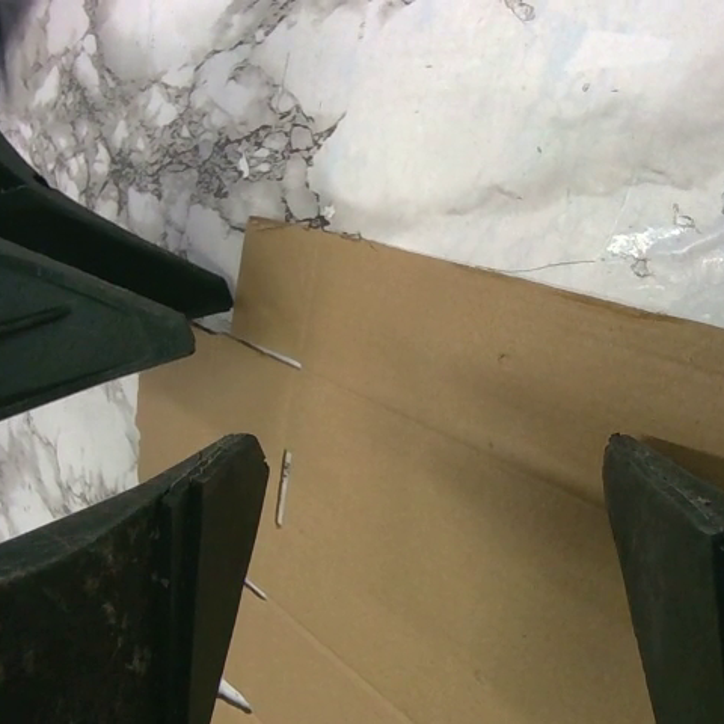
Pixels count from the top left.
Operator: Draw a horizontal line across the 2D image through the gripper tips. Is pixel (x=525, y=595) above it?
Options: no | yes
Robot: no
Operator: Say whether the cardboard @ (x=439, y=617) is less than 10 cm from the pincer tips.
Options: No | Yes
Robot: Yes
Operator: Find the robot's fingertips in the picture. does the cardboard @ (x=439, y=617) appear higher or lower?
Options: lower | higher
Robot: lower
